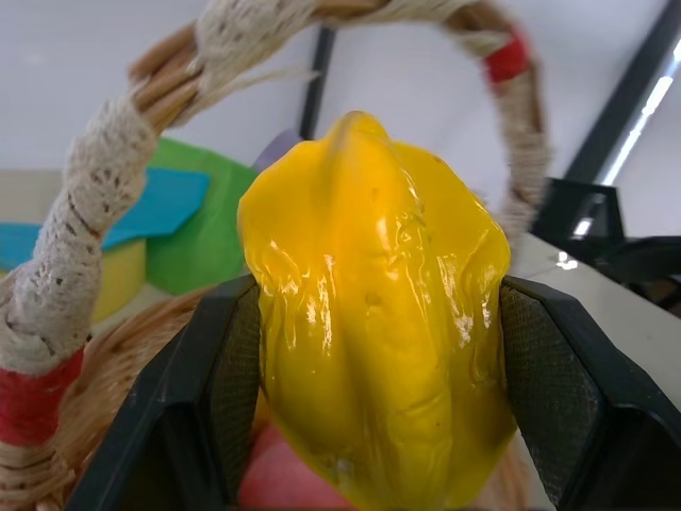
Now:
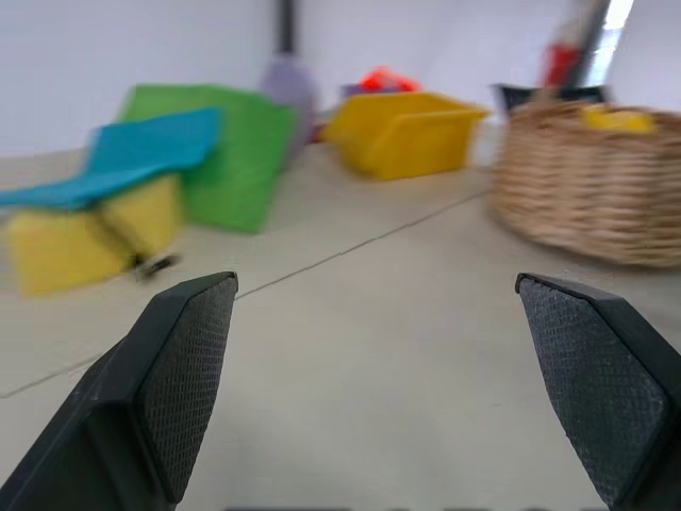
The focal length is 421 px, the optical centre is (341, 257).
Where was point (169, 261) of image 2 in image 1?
hidden
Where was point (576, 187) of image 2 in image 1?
hidden
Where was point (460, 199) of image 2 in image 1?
hidden
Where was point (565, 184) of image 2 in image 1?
hidden
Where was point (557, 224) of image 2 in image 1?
hidden
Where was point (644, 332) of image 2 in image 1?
on the gripper
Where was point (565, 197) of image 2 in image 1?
hidden
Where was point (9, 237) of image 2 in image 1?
out of view
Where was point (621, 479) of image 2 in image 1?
on the gripper
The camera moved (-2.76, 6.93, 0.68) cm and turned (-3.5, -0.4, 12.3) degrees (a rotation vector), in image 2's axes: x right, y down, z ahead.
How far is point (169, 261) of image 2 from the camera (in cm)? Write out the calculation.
Match in image 1: hidden, so can't triangulate
Depth ≈ 30.4 cm
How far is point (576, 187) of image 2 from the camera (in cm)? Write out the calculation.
Match in image 1: hidden, so can't triangulate
Depth ≈ 32.5 cm
